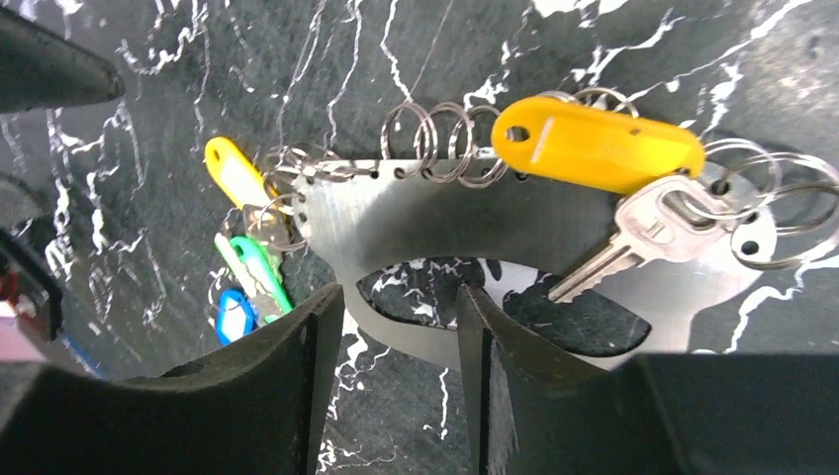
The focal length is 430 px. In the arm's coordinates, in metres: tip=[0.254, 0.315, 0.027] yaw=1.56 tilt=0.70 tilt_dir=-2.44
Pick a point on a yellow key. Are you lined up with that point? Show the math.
Yellow key: pixel (599, 148)
Where the gripper would land, going straight down: (416, 277)
Error right in the image ~ 0.059 m
Error up in the image ~ 0.055 m
Image right, in the arm's axes = (cos(yaw), sin(yaw)) = (cos(1.56), sin(1.56)) = (0.011, 1.000)
Image up, in the arm's axes = (-sin(yaw), cos(yaw)) = (-1.000, 0.011)
Move = error right * image right + error up * image up = 0.059 * (0.011, 1.000) + 0.055 * (-1.000, 0.011) = (-0.054, 0.060) m
Target = tip + move = (0.254, 0.315) + (-0.054, 0.060) = (0.200, 0.375) m
Distance to move = sqrt((-0.054)**2 + 0.060**2) = 0.081 m
Lined up (within 0.02 m)? 0.081 >= 0.02, so no
